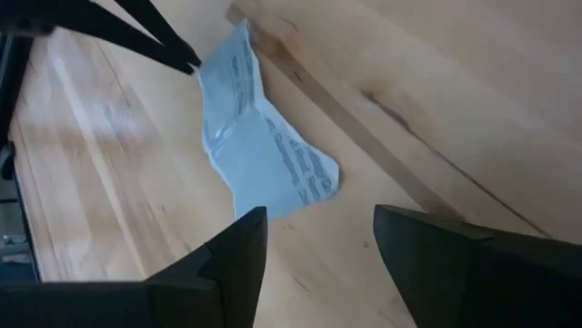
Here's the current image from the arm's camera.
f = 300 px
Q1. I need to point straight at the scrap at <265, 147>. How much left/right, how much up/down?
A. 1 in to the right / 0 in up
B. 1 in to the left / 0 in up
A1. B.

